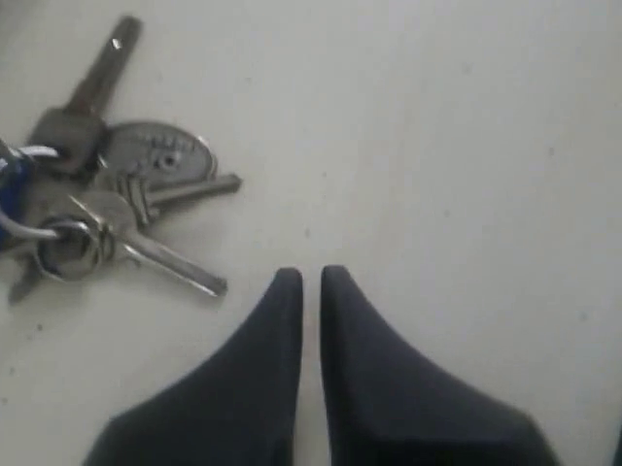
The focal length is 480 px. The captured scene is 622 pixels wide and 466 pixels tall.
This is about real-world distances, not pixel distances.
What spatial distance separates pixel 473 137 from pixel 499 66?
2.8cm

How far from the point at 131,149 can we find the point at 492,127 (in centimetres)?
11.8

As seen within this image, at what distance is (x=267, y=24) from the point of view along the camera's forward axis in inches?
6.79

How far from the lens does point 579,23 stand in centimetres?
16.7

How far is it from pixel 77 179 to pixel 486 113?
13.4 centimetres

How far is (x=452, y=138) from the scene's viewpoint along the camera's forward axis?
15.7 centimetres

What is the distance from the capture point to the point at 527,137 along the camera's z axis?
0.512ft

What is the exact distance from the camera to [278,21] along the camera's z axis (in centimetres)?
17.2

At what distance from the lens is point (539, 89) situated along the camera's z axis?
160mm

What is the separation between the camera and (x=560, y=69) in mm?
162

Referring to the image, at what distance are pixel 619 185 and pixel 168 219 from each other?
14.2 centimetres

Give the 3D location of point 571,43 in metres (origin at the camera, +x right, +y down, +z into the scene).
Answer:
(0.089, -0.057, 0.164)

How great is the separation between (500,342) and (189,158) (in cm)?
11.0

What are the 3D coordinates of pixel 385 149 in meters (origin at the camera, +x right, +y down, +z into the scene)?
(0.025, -0.021, 0.157)

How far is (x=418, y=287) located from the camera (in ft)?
0.47

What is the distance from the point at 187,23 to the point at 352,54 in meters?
0.06

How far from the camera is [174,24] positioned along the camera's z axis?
0.572 feet

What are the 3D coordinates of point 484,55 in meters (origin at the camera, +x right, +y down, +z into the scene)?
(0.060, -0.053, 0.165)
